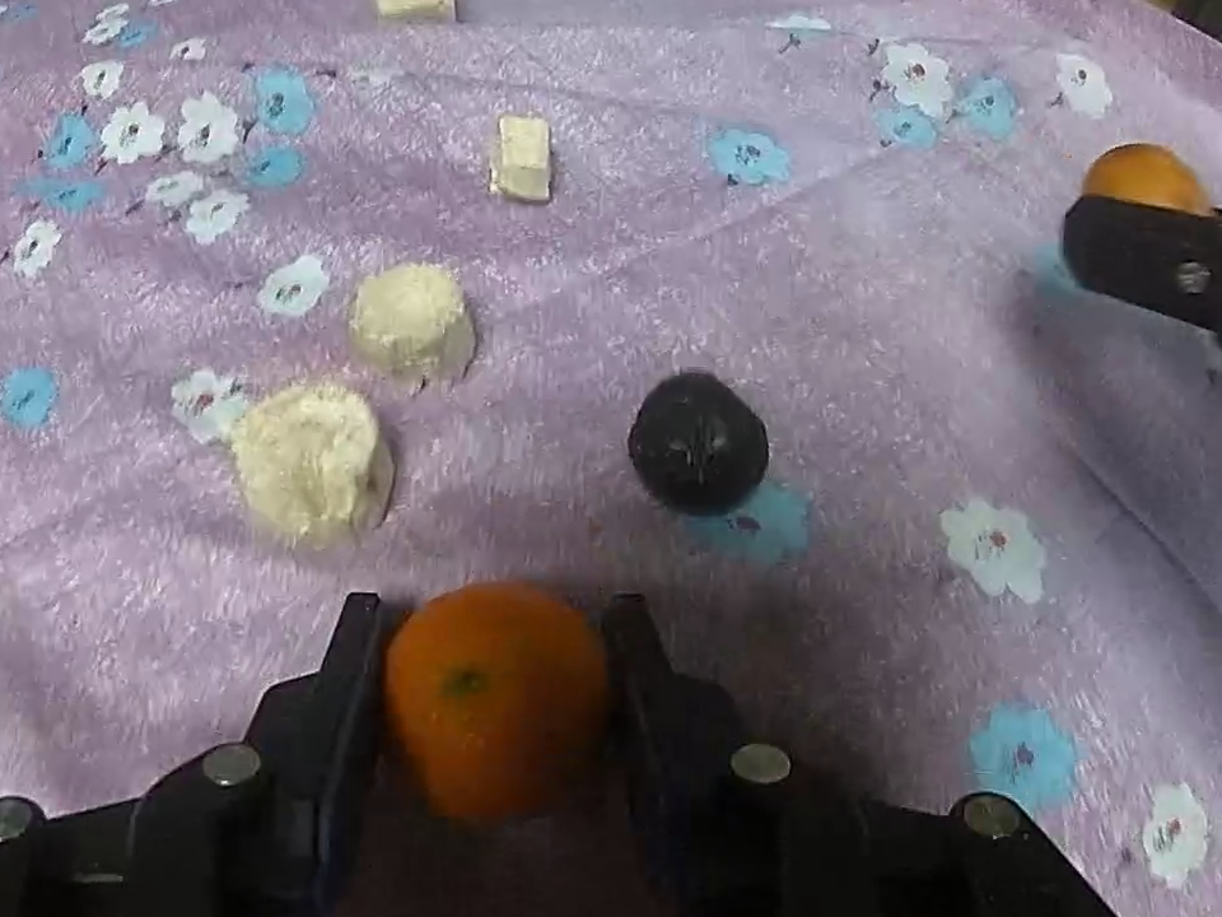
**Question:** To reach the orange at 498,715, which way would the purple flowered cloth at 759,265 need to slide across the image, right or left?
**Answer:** left

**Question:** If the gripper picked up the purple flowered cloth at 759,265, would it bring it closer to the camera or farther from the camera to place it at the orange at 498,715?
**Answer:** closer

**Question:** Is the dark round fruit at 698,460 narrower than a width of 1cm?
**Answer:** no

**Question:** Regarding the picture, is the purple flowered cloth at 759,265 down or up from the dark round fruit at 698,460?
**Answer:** up

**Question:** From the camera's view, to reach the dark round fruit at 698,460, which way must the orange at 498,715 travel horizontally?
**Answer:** right

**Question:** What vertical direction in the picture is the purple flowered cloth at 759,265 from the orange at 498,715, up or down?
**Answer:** up

